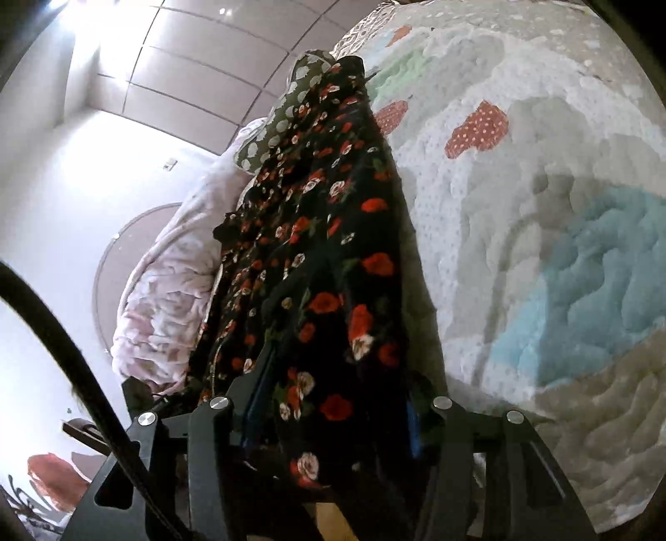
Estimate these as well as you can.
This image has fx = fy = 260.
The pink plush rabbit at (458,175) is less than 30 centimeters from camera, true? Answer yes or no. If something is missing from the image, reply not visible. not visible
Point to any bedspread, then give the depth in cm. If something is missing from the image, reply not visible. (541,207), 7.2 centimeters
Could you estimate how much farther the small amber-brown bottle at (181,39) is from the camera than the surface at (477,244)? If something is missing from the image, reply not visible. not visible
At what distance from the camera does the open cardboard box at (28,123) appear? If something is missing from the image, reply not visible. not visible
